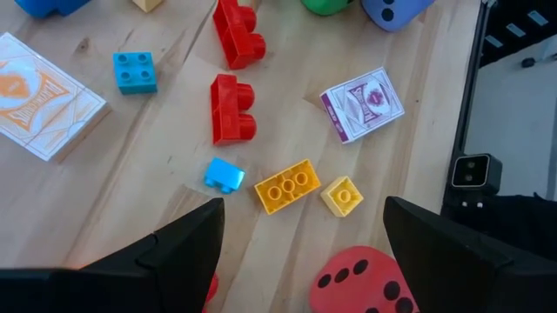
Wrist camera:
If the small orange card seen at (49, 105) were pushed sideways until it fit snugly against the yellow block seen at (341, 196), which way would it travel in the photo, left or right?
right

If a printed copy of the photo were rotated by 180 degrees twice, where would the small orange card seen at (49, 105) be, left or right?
left

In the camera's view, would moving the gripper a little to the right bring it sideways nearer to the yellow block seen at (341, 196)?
yes

